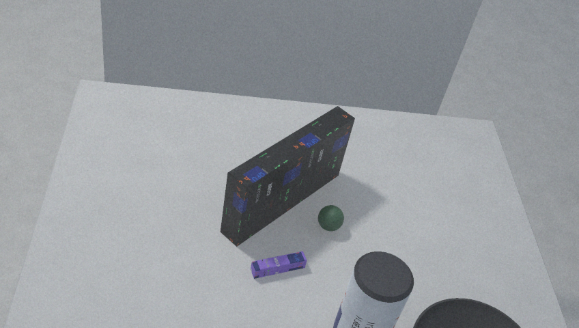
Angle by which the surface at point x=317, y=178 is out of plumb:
0 deg
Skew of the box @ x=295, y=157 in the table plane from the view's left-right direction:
46 deg
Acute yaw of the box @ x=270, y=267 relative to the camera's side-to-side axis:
20 deg
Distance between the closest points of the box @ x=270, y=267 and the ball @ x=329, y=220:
0.05m
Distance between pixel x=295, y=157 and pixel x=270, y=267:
0.14m
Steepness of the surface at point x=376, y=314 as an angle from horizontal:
90 deg
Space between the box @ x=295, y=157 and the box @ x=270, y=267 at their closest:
0.04m
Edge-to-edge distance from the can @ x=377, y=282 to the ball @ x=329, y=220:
0.11m
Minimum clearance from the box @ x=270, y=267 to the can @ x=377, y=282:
0.08m
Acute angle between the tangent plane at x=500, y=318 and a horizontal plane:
51 deg
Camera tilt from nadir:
46 deg
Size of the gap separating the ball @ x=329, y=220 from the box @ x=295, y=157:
0.04m
